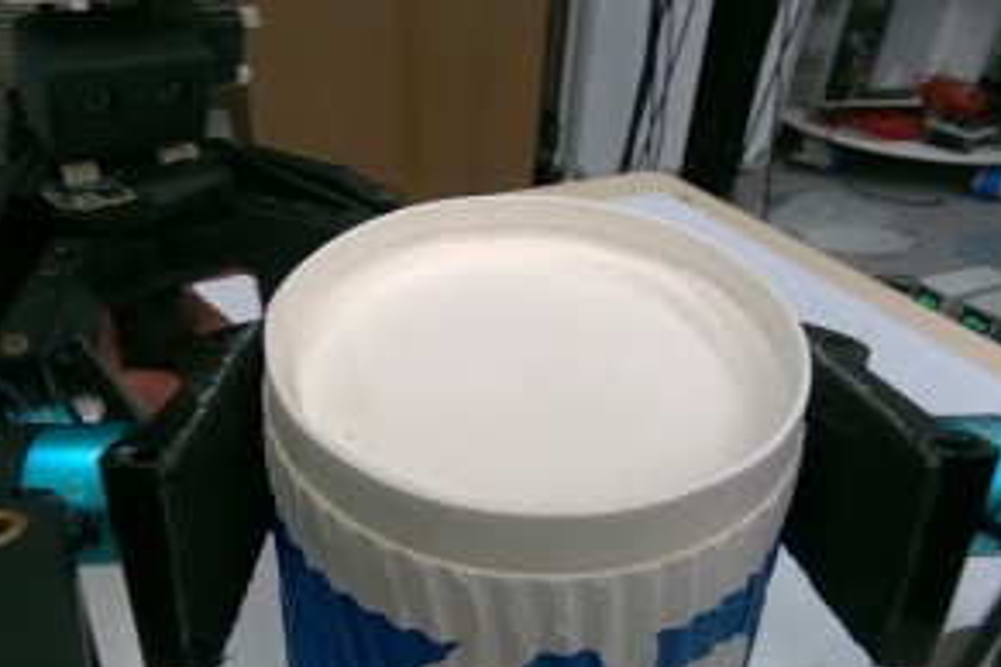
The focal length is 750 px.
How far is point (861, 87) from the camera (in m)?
2.699
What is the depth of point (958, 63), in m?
2.654
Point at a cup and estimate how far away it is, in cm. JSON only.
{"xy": [538, 359], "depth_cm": 8.5}
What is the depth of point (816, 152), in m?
2.664
